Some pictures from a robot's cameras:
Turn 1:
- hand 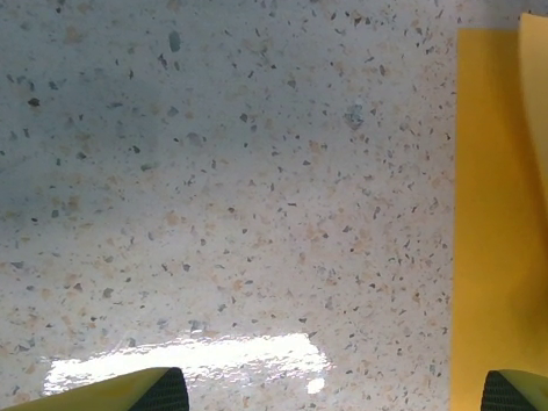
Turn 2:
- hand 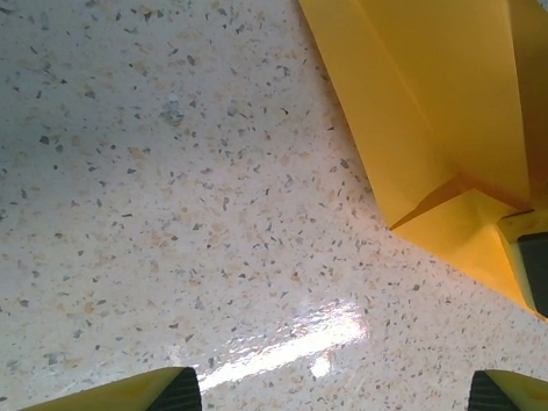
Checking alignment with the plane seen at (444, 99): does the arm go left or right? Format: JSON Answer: {"result": "right"}
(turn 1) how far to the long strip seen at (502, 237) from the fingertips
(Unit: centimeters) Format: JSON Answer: {"result_cm": 13.9}
